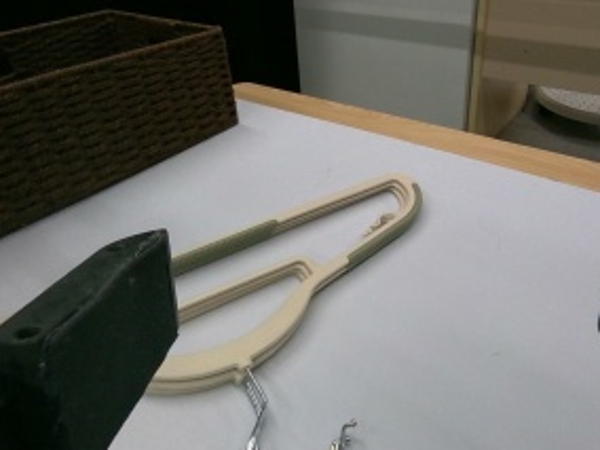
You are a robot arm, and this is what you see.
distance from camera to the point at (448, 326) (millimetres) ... 294
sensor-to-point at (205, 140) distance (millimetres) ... 575
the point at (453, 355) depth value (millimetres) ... 276
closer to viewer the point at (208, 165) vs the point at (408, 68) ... point at (208, 165)
